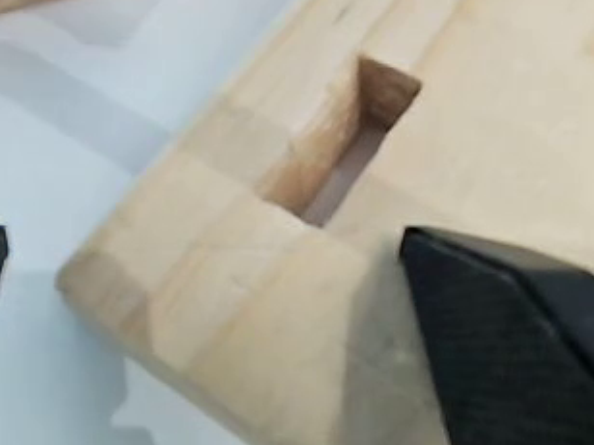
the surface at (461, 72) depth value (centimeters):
12.1
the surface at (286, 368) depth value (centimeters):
9.3
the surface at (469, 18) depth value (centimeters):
12.7
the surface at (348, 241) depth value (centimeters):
10.0
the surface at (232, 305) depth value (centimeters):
9.6
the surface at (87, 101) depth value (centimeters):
13.7
